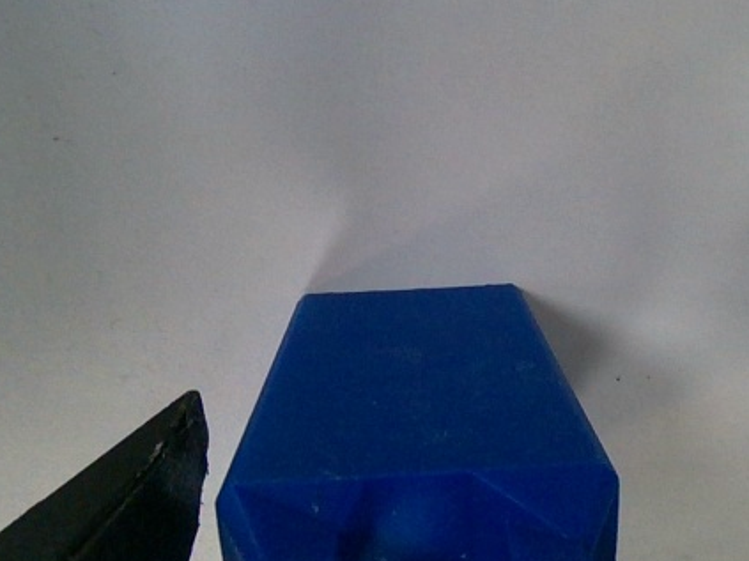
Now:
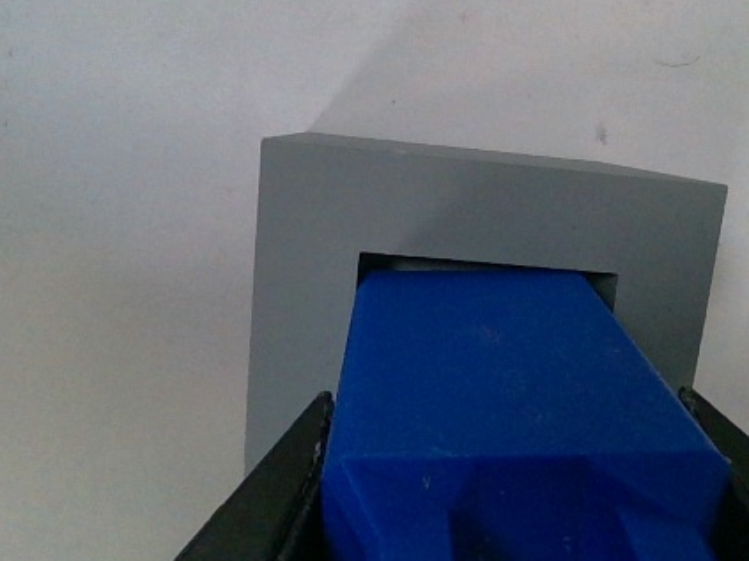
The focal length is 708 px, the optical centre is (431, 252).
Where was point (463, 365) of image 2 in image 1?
on the gripper
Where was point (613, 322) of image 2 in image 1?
on the gripper
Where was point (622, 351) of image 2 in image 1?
on the gripper
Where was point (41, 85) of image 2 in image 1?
out of view
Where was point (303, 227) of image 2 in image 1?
out of view
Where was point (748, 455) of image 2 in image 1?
on the gripper
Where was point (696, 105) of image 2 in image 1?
out of view
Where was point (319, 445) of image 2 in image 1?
on the gripper
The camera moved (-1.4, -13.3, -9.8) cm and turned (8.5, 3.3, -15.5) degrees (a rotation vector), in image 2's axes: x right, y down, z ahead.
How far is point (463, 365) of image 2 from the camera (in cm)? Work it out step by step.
Same point in image 1: it moves with the camera, so can't triangulate
Estimated depth: about 9.2 cm
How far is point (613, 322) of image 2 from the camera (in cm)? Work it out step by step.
Same point in image 1: it moves with the camera, so can't triangulate
Estimated depth: about 10.9 cm
